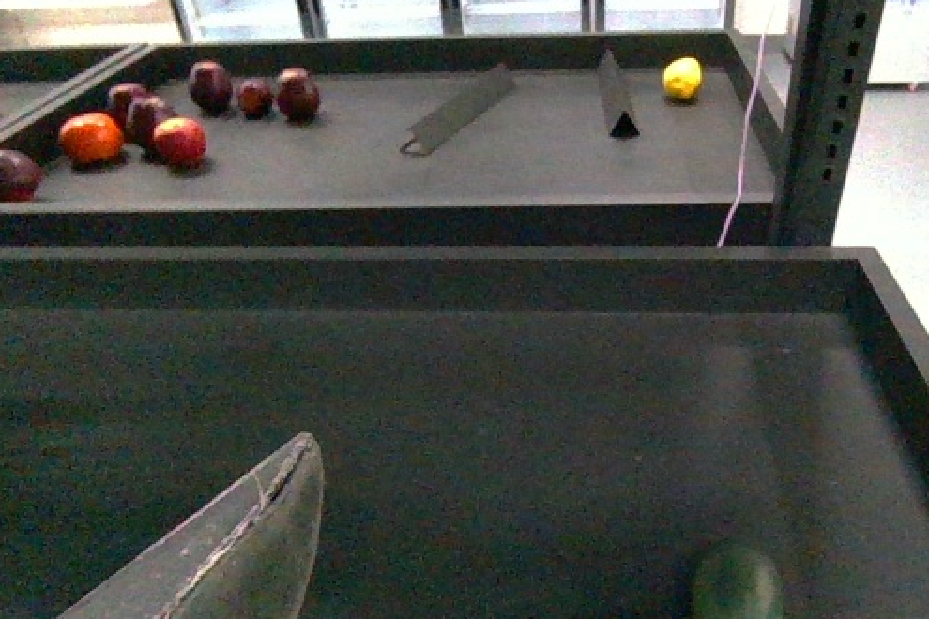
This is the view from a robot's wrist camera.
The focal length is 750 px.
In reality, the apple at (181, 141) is 0.075 meters wide.
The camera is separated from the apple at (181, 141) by 1.127 meters.
